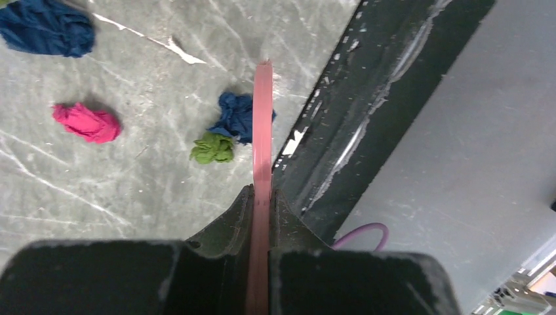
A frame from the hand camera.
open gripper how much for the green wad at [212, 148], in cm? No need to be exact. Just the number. 4
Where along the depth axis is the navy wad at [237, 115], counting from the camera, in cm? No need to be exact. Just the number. 26
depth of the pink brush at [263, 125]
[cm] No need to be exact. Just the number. 14
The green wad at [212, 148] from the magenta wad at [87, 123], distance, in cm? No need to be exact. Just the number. 10
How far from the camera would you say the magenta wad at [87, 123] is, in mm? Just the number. 236
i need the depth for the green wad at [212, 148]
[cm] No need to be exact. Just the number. 26
